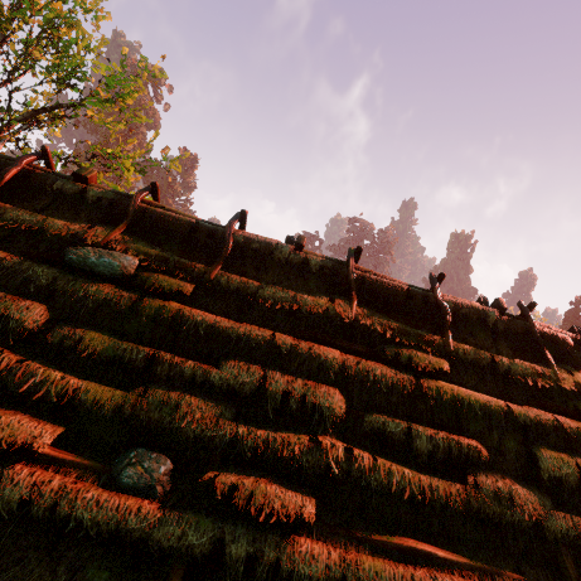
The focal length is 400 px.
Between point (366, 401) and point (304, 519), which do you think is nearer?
point (304, 519)

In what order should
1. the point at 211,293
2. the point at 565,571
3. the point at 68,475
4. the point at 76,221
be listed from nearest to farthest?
the point at 68,475 < the point at 565,571 < the point at 211,293 < the point at 76,221

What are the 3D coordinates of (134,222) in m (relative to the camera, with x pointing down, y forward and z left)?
(-1.12, 7.17, 2.63)

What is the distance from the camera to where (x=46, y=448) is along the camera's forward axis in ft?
12.2

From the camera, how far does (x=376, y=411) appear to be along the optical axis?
5084mm

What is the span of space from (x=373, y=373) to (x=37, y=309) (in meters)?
4.33

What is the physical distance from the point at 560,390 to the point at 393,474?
3922mm

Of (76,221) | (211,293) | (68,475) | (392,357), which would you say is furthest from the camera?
(76,221)

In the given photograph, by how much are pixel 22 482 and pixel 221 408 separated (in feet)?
6.19

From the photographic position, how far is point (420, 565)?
3.67m

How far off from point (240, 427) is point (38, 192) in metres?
5.64

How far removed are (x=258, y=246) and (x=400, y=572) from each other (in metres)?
5.33

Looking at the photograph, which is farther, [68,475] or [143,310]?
[143,310]

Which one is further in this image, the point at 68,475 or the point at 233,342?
the point at 233,342

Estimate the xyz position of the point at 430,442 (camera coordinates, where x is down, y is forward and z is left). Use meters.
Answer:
(1.93, 4.82, -1.77)

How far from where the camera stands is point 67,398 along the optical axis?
4.26m

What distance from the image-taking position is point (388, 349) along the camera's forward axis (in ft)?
19.7

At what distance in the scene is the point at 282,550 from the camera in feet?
11.3

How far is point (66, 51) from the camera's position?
11.7m

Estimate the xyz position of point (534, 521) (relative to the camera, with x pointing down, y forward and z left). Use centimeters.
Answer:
(267, 427, -283)

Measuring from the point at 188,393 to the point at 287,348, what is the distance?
4.85 ft

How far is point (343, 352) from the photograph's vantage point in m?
5.95

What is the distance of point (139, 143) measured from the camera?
221 feet
